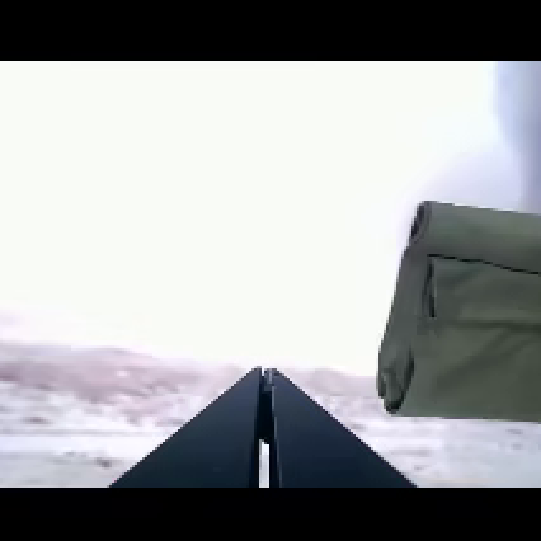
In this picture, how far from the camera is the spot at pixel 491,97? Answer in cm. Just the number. 42.3
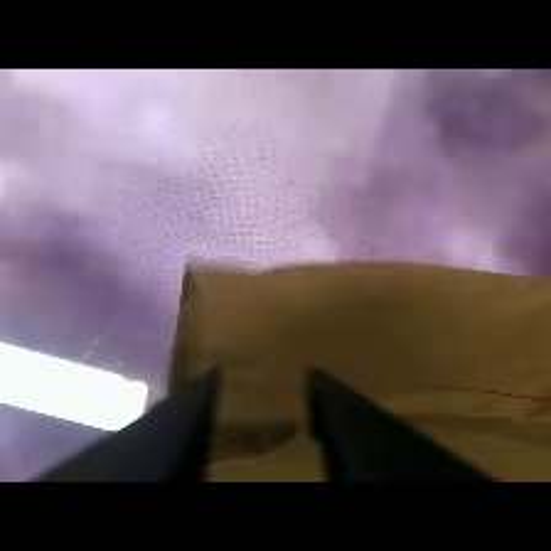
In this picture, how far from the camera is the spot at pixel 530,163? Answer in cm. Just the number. 28.7
